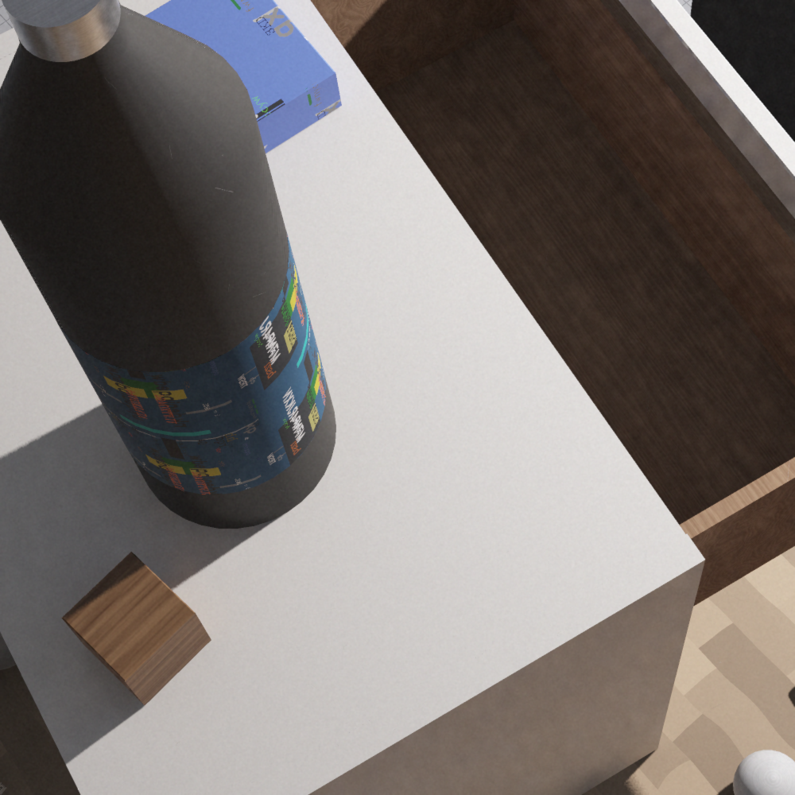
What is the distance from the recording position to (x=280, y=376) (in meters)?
0.645

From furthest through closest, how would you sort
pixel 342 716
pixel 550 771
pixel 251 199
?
pixel 550 771, pixel 342 716, pixel 251 199

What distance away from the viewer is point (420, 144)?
998mm

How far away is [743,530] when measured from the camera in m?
0.805

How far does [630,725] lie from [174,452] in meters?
0.362

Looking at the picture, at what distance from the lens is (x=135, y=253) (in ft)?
1.734

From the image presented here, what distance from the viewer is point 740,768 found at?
0.983 m

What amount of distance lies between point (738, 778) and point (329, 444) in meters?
0.379

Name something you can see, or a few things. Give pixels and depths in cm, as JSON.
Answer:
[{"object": "cube", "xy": [137, 627], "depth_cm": 68.6}]

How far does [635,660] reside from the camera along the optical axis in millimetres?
802

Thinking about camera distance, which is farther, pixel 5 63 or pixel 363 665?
pixel 5 63

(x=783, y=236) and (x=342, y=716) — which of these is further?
(x=783, y=236)

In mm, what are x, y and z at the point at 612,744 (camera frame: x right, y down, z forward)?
(116, 187, 937)

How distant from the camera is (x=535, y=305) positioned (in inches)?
37.38

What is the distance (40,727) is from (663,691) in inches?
15.33

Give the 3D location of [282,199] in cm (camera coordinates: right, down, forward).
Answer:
(-5.3, -9.2, 80.7)

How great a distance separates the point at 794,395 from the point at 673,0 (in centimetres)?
21.6

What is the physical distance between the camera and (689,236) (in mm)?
947
